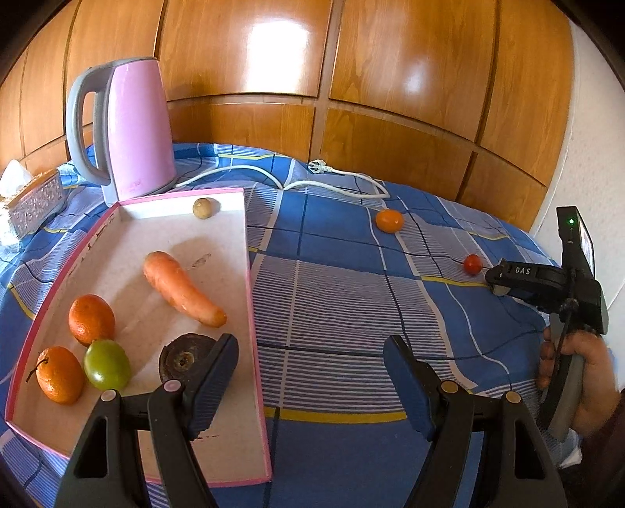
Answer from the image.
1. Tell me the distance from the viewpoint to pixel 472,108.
15 inches
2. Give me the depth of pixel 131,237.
9 inches
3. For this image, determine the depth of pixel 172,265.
6 inches
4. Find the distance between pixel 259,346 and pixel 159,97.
15 inches
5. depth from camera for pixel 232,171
16 inches
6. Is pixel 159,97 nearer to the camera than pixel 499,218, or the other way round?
pixel 159,97
